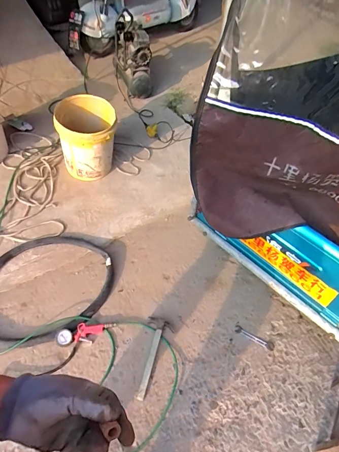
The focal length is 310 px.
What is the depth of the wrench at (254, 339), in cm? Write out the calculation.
Edges: (234, 327), (274, 348)
True span parallel to the image plane ≈ 19.8 cm
Apparent span = sqrt((274 - 234)^2 + (348 - 327)^2) = 45 px
Depth = focal length * true span / apparent span = 310 * 19.8 / 45 = 136.4 cm
